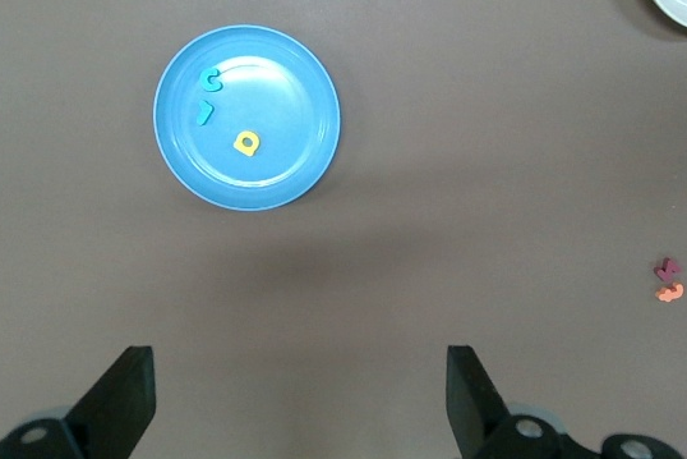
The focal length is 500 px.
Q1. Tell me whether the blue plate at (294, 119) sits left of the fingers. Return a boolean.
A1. True

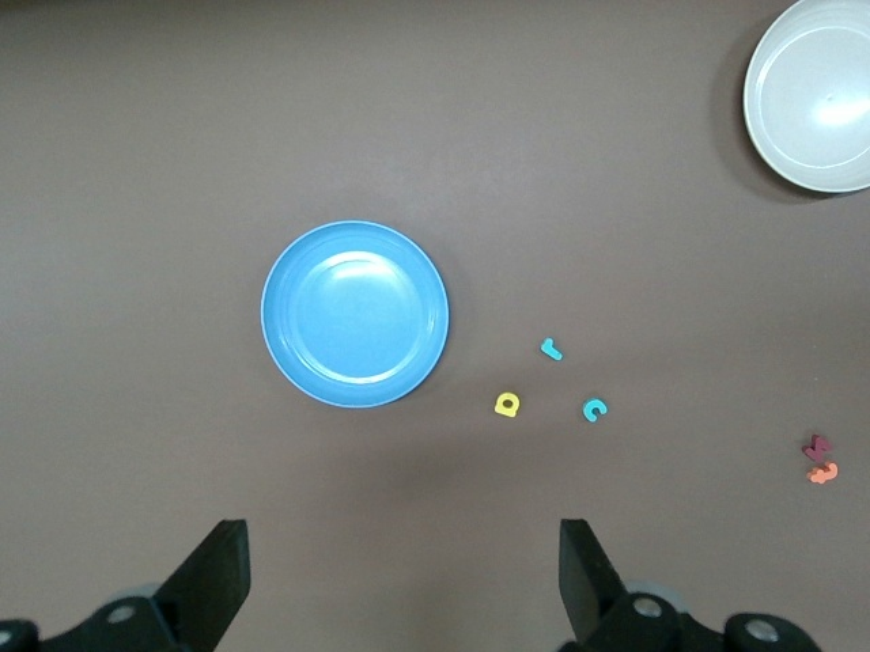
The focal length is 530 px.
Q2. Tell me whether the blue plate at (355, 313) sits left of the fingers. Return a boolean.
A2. True

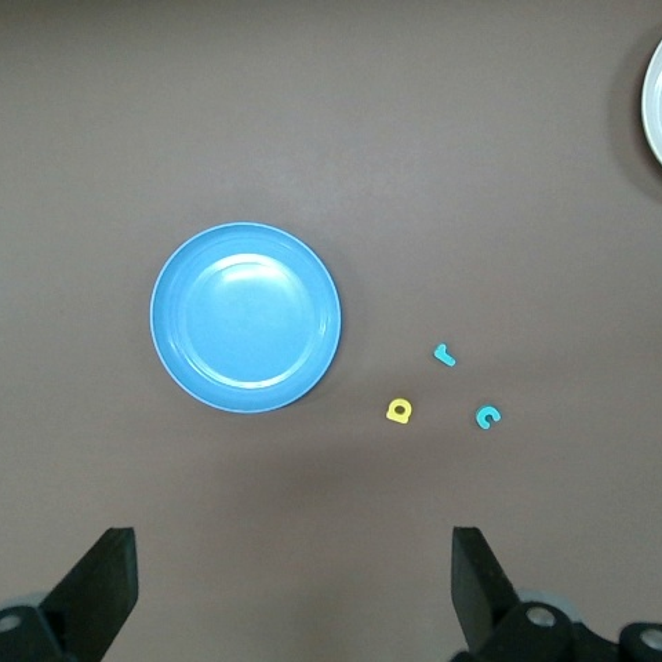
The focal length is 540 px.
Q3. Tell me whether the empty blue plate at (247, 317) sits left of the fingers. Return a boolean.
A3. True

